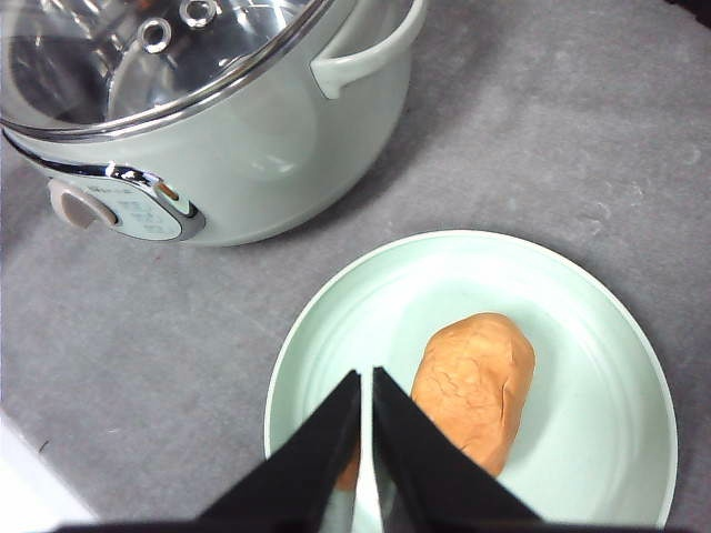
**Would you say pixel (650, 393) or pixel (121, 17) is farther from the camera?**
pixel (121, 17)

**Does pixel (318, 291) fall at a range of less than 50 cm from the camera?**
yes

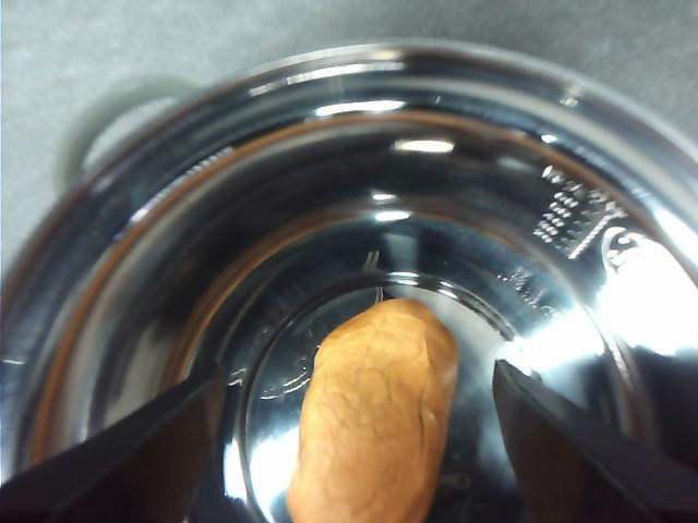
**Would you say pixel (338, 351) or pixel (496, 272) is farther from the camera?**
pixel (496, 272)

**Does pixel (605, 50) fall at a range of less than 60 cm from the camera?**
yes

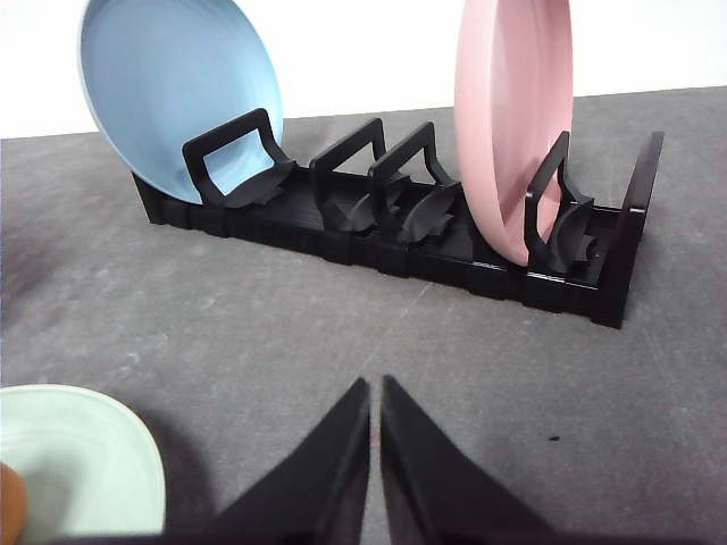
**Would you say pixel (347, 441) or pixel (209, 391) is farther from the camera?**
pixel (209, 391)

**Does pixel (661, 436) fall at a range of less than 50 cm from the camera?**
yes

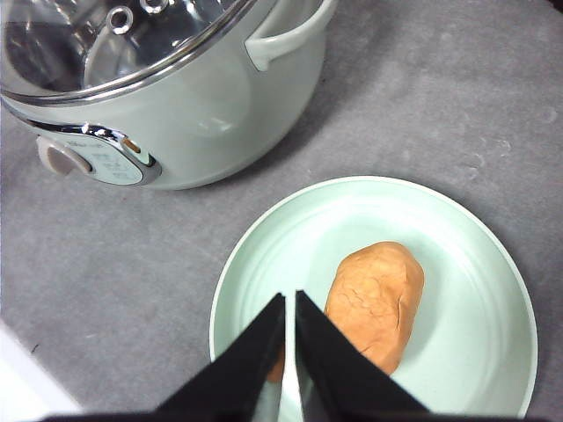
**Would you say pixel (57, 247) or pixel (318, 366) is farther from the camera?**
pixel (57, 247)

**Does pixel (128, 116) fall at a range of less than 48 cm from the camera?**
yes

